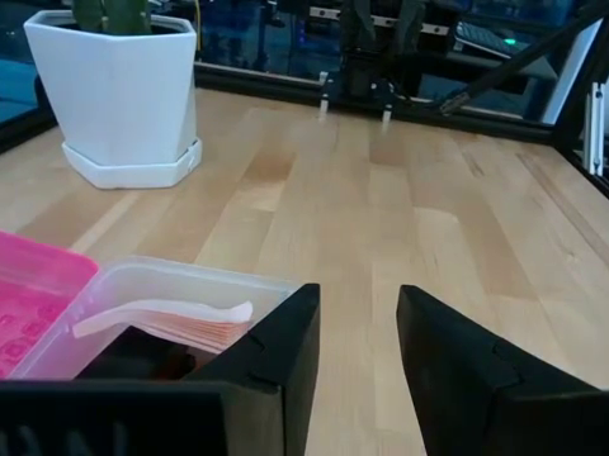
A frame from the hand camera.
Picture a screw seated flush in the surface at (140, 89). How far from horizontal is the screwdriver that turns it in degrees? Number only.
9
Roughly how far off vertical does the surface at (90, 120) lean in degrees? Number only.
8
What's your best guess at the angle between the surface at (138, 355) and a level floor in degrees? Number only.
9
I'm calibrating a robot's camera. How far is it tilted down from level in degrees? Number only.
33
